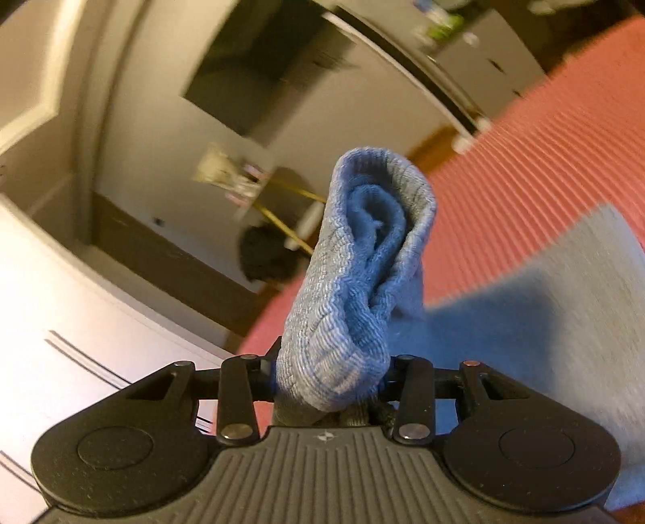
Prompt: Would you say the spot at pixel (x=107, y=426) or the spot at pixel (x=86, y=282) is farther from the camera?
(a) the spot at pixel (x=86, y=282)
(b) the spot at pixel (x=107, y=426)
Response: (a) the spot at pixel (x=86, y=282)

Prompt: From the bedspread @ (x=543, y=145), how far is the spot at pixel (x=107, y=426)?
(a) 26 cm
(b) 206 cm
(c) 103 cm
(d) 51 cm
Response: (d) 51 cm

Prompt: Estimate the camera's range to the spot at pixel (x=78, y=217).
(a) 440 cm
(b) 234 cm
Response: (b) 234 cm

Prompt: Say the depth of the spot at pixel (x=453, y=37).
(a) 340 cm
(b) 172 cm
(c) 87 cm
Response: (c) 87 cm

